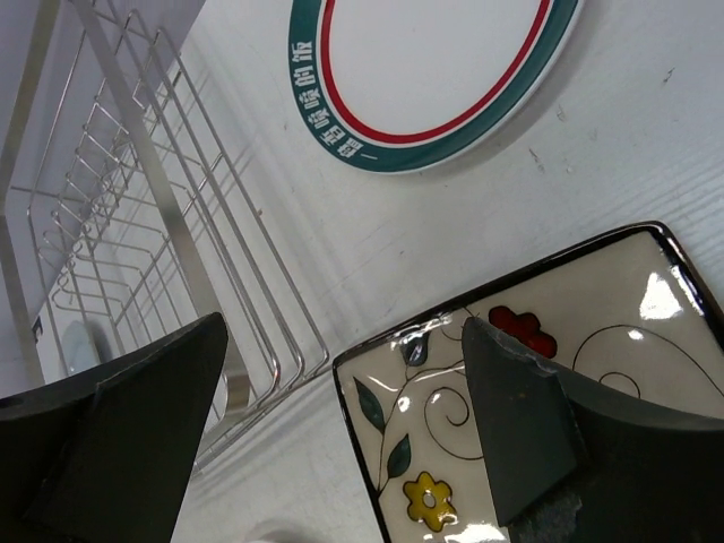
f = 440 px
**Which has the lower depth value, point (563, 241) or point (252, 294)?
(A) point (252, 294)
(B) point (563, 241)**
(B) point (563, 241)

**Find the depth of point (86, 119).
(A) 328 mm
(B) 483 mm**
(B) 483 mm

**Point (444, 524) nearer to the lens than point (542, 325)?
(A) Yes
(B) No**
(B) No

**What's the depth to point (17, 156)?
(A) 119 mm
(B) 488 mm
(C) 240 mm
(D) 989 mm**
(B) 488 mm

**Quick one: depth of point (644, 195)?
(A) 29 mm
(B) 105 mm
(C) 55 mm
(D) 200 mm**
(D) 200 mm

